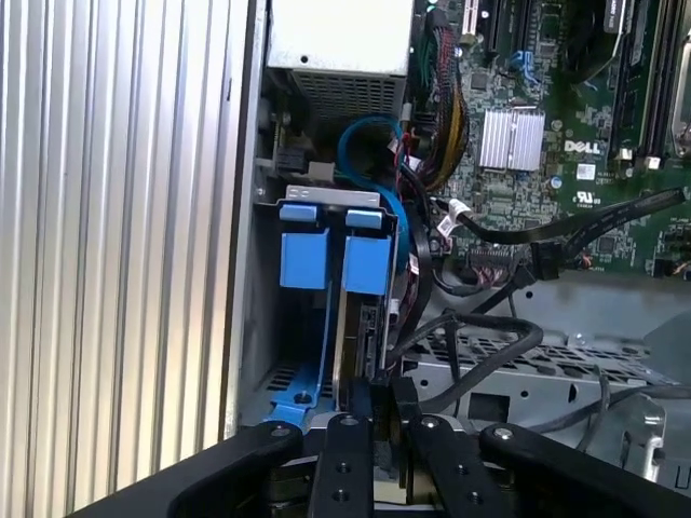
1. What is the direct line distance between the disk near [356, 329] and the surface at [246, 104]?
0.116m
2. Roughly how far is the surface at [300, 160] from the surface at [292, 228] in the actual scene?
0.038m
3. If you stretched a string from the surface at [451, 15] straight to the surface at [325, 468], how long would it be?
0.331m
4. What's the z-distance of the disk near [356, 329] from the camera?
0.210m
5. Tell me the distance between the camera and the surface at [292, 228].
0.205m
